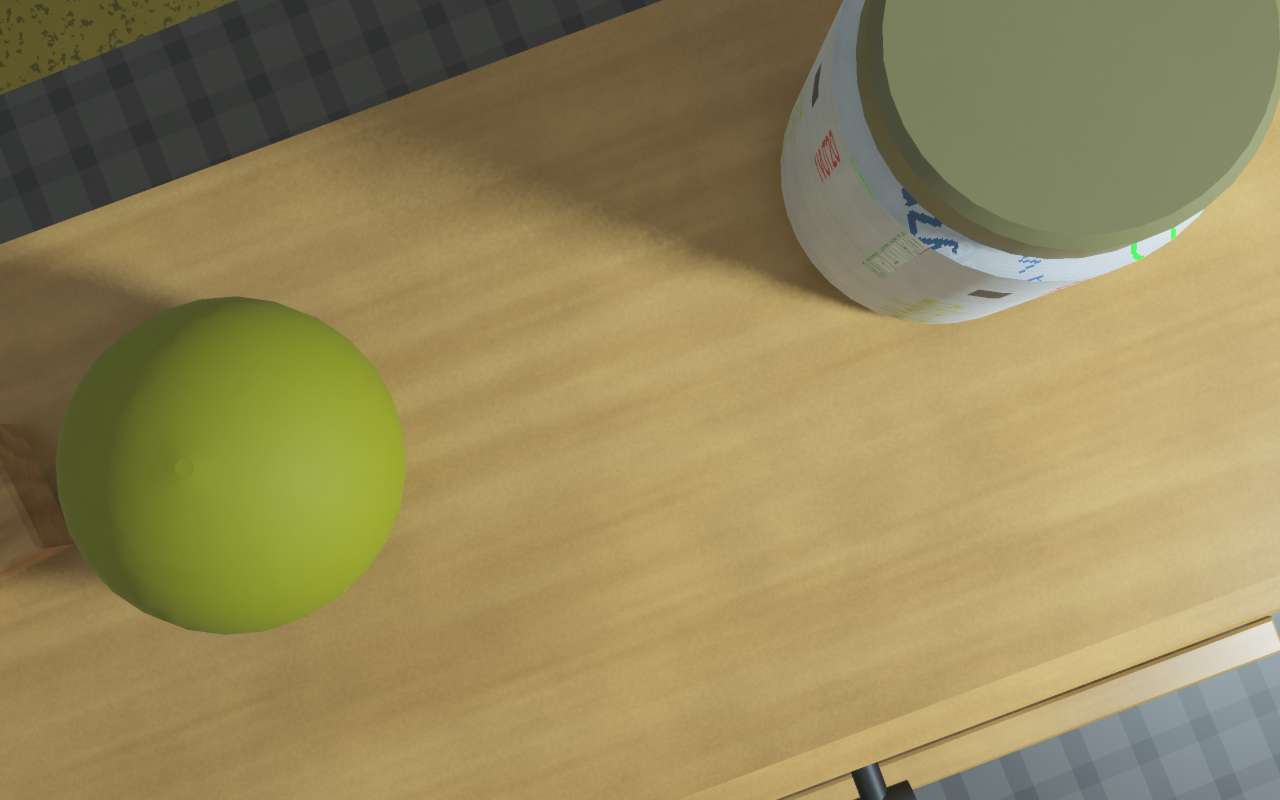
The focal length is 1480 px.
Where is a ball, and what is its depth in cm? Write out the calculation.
Pixel: (230, 465)
Endpoints: (69, 403), (391, 526)
Span in the image = sqrt((391 - 69)^2 + (526 - 403)^2) = 345 px
Actual span ≈ 6.4 cm
Depth = focal length * actual span / span in the image = 1480 * 6.4 / 345 = 27.5 cm
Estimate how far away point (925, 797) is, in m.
0.643
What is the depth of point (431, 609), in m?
0.328
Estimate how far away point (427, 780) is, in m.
0.327
